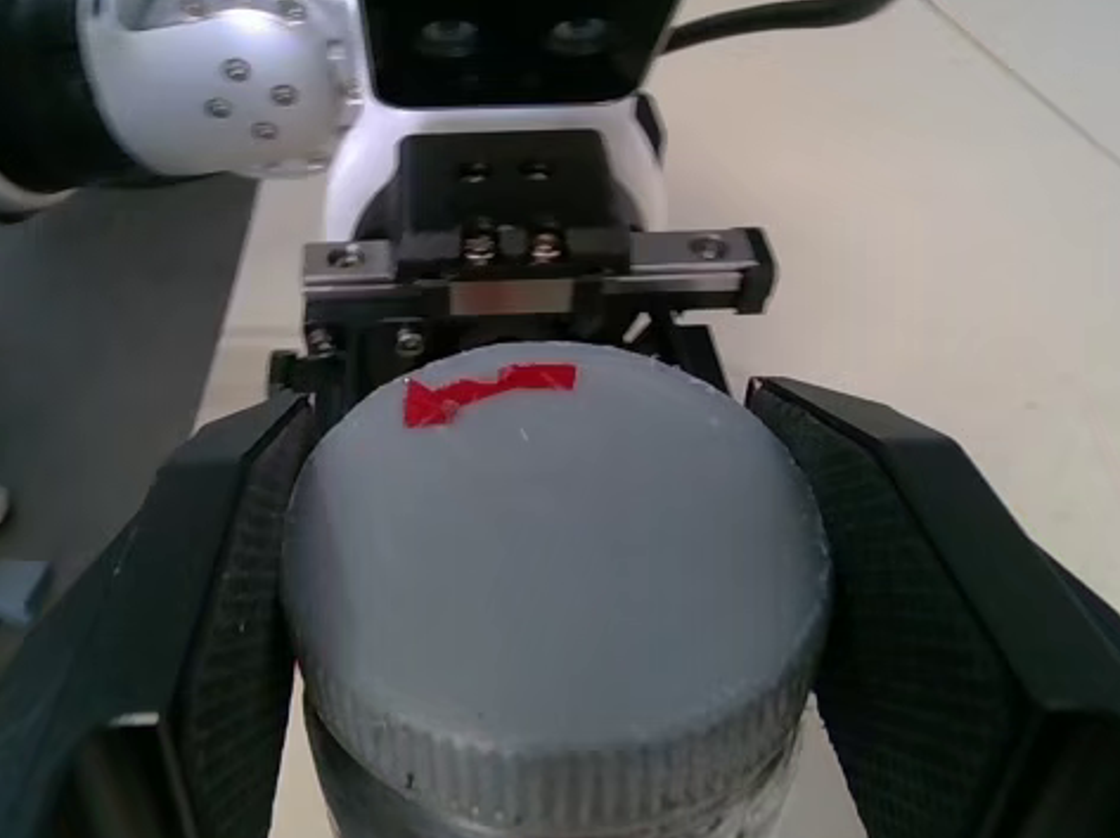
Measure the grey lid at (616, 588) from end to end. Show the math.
Actual size ~ 4.4 cm
Edges: (287, 588), (827, 588)
Size in the image = 827 - 287 = 540 px
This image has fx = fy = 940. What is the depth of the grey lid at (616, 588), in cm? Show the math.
Depth = focal length * actual size / size in the image = 940 * 4.4 / 540 = 7.7 cm
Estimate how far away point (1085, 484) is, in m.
0.28
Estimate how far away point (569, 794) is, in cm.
6.4
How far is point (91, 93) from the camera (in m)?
0.22
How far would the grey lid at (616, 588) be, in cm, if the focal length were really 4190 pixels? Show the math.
Depth = focal length * actual size / size in the image = 4190 * 4.4 / 540 = 34.1 cm
